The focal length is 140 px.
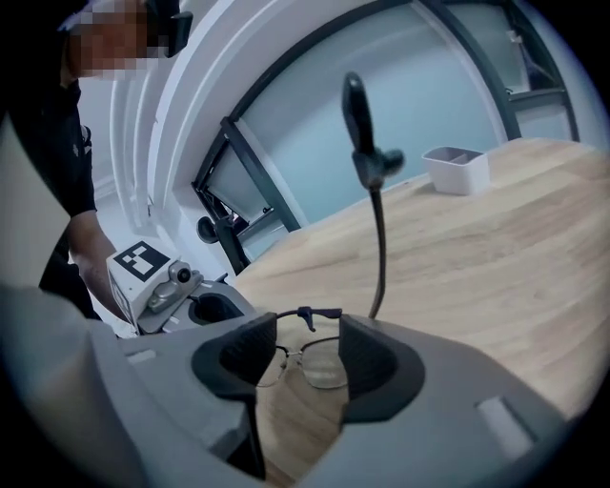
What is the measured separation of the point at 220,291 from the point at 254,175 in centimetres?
111.3

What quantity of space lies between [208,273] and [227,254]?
4.747ft

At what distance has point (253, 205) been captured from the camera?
5.396 ft

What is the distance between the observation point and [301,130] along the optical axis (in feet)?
2.827

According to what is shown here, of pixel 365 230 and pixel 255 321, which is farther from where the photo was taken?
pixel 365 230

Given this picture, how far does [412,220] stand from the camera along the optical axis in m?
0.240

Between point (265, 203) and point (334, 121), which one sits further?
point (265, 203)

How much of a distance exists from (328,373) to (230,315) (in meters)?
0.128

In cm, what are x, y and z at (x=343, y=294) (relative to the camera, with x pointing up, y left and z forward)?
(-7.2, -5.2, 18.7)

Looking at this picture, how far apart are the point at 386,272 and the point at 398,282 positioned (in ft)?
0.090

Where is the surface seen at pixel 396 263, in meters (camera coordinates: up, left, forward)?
(-0.029, -0.126, 0.178)

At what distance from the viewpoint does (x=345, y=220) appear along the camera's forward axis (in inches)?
18.65

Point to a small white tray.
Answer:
(457,171)

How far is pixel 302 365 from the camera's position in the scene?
122 millimetres

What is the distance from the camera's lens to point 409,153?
2.302 ft

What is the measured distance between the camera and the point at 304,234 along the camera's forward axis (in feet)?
2.045

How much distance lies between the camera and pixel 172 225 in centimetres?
159.4

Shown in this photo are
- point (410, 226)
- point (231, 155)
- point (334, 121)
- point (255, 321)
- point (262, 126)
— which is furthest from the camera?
point (231, 155)
